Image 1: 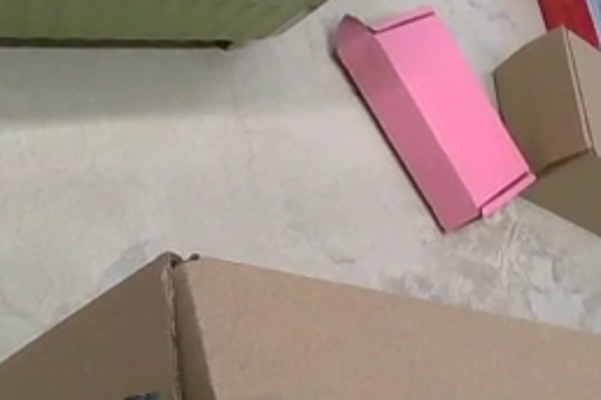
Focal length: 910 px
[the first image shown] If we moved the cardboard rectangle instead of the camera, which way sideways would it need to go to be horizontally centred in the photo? Left.
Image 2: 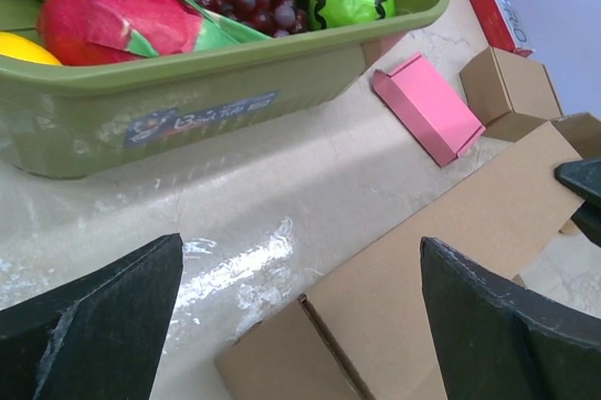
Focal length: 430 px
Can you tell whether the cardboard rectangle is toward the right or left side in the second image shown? Right.
